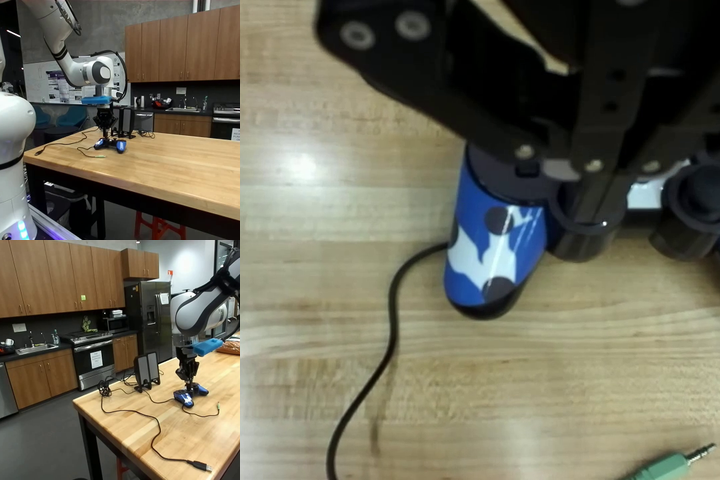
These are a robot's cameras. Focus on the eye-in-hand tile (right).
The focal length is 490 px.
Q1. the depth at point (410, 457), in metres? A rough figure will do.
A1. Approximately 0.18 m.

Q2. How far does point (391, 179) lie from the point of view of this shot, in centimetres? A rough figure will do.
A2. Approximately 21 cm.

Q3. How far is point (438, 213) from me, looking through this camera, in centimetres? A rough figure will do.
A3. Approximately 21 cm.

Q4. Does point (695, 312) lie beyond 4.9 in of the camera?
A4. Yep.

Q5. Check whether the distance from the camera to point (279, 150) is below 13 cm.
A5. Nope.

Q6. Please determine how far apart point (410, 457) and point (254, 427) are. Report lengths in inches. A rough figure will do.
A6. Approximately 2 in.

